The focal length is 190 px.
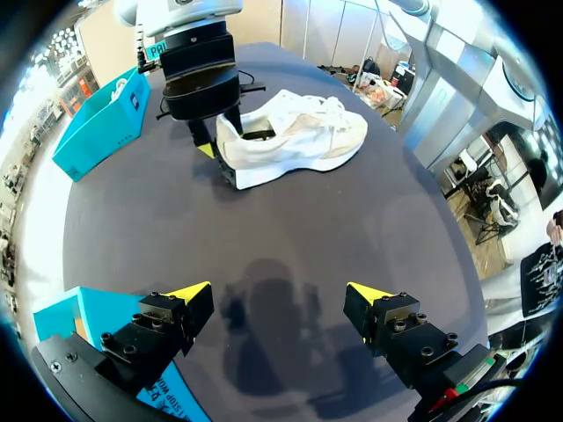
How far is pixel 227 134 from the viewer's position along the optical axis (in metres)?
0.223

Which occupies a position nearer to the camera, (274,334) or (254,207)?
(274,334)

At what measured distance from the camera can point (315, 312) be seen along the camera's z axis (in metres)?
0.231

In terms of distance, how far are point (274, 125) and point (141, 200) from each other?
284 millimetres

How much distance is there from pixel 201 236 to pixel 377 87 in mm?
2438

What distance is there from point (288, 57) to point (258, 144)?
673 millimetres

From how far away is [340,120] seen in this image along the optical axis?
271 mm

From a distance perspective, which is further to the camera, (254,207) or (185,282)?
(254,207)

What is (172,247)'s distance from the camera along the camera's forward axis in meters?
0.258

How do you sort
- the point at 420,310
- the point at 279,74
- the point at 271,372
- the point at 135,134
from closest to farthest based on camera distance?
the point at 271,372, the point at 420,310, the point at 135,134, the point at 279,74

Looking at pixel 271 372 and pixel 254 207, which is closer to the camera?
pixel 271 372

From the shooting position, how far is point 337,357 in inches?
7.93

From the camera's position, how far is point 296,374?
191mm

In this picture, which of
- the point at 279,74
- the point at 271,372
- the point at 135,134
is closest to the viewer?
the point at 271,372

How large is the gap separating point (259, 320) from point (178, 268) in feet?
0.468

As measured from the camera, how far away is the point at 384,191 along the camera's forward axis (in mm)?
316

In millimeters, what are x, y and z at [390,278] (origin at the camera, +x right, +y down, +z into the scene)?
(178, 102, 251)

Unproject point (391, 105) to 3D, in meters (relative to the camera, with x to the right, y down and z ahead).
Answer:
(1.337, -1.330, 1.657)

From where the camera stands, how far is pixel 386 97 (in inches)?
62.97

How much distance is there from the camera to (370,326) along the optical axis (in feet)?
0.235

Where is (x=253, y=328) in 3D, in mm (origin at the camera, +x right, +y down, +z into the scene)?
(-36, 154, 219)

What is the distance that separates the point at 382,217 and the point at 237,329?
0.964 ft

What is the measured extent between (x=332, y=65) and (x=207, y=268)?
293.9 centimetres
